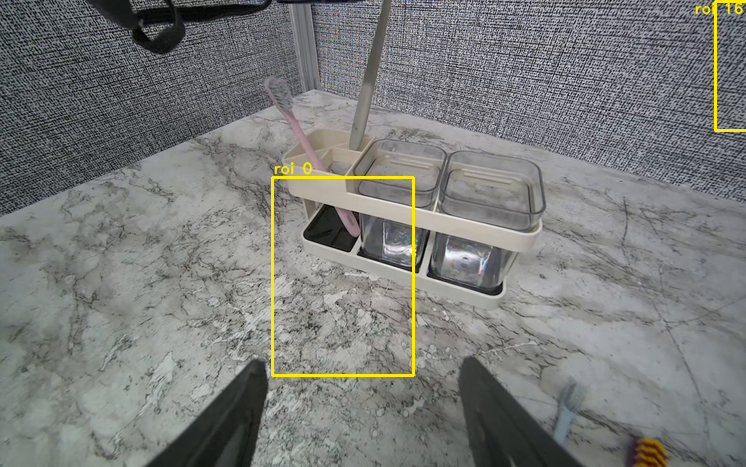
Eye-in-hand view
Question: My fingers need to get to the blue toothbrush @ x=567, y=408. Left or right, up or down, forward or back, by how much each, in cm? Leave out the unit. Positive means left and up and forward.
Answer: [-15, -11, 6]

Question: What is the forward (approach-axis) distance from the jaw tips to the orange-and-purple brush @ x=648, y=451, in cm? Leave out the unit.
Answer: 3

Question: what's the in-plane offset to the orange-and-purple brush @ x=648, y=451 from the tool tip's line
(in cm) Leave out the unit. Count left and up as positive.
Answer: [-18, -11]

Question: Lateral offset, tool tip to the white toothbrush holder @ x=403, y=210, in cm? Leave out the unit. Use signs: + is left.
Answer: -3

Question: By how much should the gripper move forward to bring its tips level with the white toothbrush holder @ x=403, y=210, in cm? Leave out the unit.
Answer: 14

